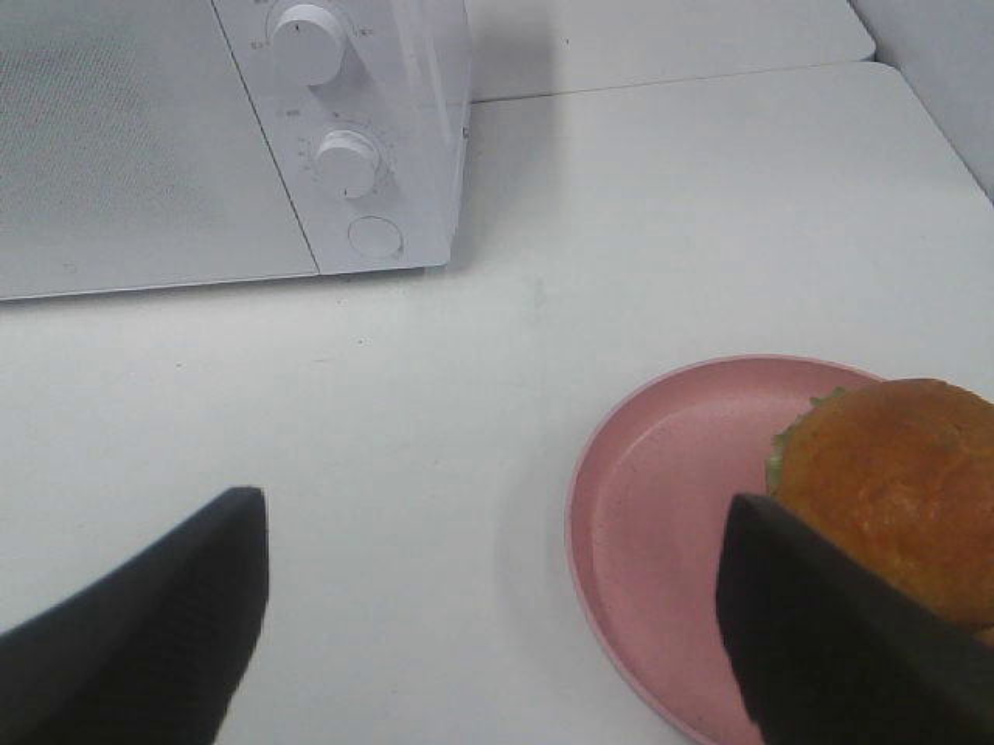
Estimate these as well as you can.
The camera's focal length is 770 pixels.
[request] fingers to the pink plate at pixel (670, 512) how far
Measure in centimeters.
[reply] 28.8 cm
